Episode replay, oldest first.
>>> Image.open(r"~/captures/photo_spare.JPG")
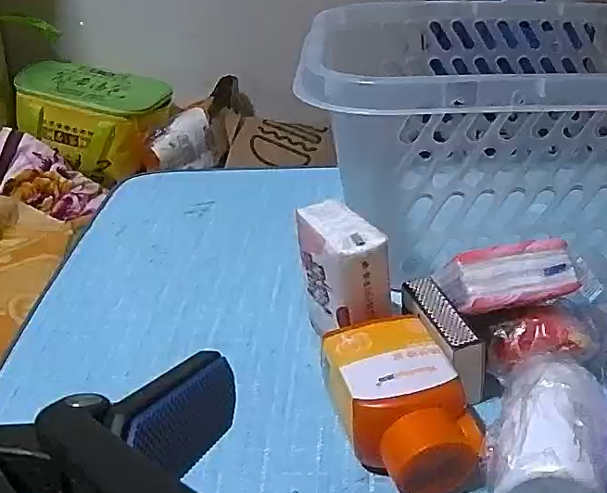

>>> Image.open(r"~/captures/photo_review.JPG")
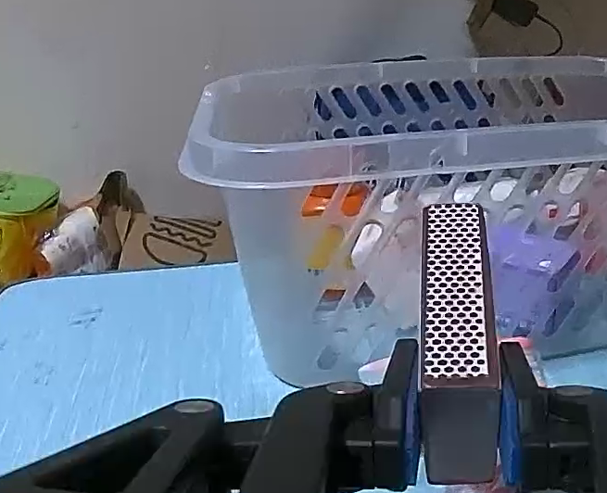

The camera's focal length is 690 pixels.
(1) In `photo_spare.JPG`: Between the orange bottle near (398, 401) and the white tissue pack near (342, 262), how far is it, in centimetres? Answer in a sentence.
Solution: It comes to 7 centimetres.
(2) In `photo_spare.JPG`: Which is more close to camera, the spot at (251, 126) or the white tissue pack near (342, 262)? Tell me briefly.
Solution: Should be the white tissue pack near (342, 262).
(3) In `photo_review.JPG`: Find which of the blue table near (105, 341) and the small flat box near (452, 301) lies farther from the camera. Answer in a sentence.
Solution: I'd go with the blue table.
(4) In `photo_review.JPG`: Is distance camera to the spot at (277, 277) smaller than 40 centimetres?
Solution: yes
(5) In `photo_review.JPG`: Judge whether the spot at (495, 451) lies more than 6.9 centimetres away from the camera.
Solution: yes
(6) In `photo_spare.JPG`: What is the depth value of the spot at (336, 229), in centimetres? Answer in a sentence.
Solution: That's 32 centimetres.
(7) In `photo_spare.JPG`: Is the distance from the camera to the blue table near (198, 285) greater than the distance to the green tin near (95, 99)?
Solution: no
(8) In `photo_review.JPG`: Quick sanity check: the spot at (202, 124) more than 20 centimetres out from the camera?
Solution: yes
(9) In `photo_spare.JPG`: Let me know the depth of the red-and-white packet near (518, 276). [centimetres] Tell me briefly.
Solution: 30 centimetres, roughly.
